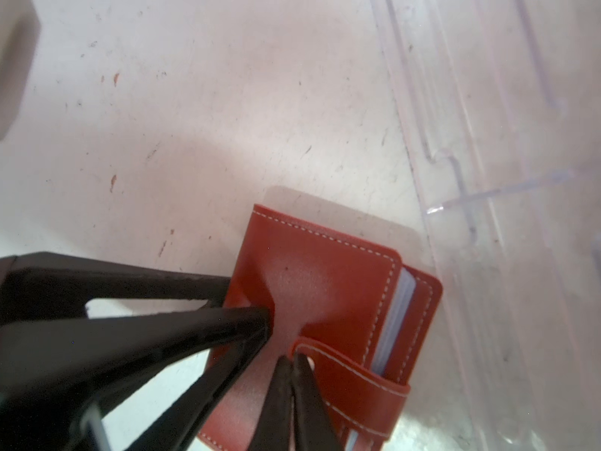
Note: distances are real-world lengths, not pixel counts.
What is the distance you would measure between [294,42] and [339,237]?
95 mm

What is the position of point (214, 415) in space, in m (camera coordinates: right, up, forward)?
(-0.039, -0.081, 0.113)

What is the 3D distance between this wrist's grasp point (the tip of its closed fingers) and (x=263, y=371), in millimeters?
19

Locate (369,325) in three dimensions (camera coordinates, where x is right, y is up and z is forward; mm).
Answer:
(26, -35, 96)

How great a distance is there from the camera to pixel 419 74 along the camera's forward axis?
110 mm

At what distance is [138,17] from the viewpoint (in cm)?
15.5

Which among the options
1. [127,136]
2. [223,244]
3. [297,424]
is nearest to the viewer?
[297,424]

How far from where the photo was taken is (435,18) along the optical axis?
0.357 feet

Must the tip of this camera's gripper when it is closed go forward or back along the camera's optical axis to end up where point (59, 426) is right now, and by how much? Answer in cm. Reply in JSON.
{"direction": "back", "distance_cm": 4.5}

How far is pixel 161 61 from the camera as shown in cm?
14.8

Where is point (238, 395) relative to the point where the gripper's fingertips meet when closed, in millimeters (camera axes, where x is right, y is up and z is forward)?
(-22, -20, 16)

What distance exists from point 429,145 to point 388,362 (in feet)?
0.275

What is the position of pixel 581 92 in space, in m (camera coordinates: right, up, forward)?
(0.100, 0.045, 0.095)

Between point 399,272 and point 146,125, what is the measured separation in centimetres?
15.9

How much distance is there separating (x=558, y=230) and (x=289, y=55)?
0.131m

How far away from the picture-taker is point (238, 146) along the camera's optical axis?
0.132 metres

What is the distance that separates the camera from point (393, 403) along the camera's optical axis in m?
0.095

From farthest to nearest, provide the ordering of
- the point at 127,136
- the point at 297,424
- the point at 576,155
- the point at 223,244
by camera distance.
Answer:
the point at 127,136 > the point at 223,244 > the point at 576,155 > the point at 297,424

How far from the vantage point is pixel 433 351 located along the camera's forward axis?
4.11 inches

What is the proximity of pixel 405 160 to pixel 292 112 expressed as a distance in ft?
0.189

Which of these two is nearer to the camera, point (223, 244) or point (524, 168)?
point (524, 168)

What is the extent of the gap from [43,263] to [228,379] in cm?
7.4

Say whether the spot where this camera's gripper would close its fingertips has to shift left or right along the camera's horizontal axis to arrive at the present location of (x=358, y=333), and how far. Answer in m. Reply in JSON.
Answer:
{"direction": "right", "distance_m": 0.027}

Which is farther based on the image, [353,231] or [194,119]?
[194,119]

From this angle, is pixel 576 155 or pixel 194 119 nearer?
pixel 576 155

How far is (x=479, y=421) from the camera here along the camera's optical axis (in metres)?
0.099

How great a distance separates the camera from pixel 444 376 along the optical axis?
0.338ft
